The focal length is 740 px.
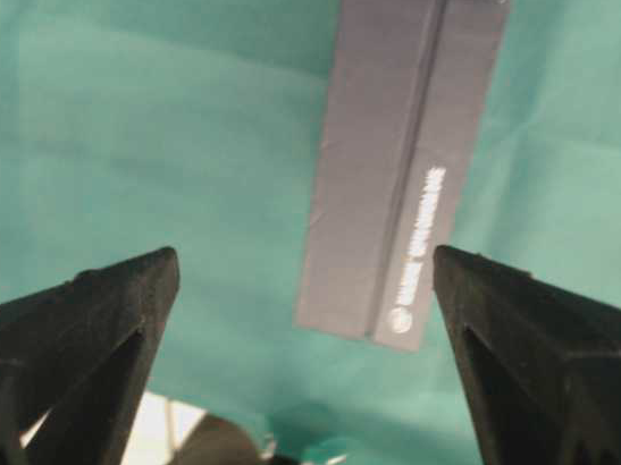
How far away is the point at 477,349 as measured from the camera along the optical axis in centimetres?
13.6

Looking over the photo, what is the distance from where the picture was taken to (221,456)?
47.7 centimetres

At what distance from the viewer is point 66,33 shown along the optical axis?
368mm

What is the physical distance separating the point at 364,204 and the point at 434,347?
0.154m

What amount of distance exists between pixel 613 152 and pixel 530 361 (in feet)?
0.830

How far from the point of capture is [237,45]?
350 millimetres

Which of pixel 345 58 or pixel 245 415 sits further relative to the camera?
pixel 245 415

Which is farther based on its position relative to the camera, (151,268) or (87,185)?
(87,185)

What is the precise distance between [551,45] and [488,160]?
0.058 metres

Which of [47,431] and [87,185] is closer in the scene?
[47,431]

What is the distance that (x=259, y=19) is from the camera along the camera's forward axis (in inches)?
13.47

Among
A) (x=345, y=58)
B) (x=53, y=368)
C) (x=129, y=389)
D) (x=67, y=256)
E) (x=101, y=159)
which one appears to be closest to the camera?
(x=53, y=368)

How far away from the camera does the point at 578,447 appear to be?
0.096m

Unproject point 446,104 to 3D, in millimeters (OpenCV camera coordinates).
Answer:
(46, -43, 251)

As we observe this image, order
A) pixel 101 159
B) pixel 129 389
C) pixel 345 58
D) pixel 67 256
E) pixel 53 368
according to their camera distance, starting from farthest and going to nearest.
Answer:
1. pixel 67 256
2. pixel 101 159
3. pixel 345 58
4. pixel 129 389
5. pixel 53 368

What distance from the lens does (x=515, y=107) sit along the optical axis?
33.4 cm

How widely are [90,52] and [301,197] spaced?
12.8cm

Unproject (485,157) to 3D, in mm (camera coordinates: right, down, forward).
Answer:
(82, -35, 348)

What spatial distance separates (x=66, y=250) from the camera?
430mm

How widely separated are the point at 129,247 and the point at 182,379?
0.093 m

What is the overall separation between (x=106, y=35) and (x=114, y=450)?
0.281 metres

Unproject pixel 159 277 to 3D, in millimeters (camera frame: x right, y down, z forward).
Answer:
(-31, 9, 151)

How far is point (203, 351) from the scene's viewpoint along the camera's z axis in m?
0.441
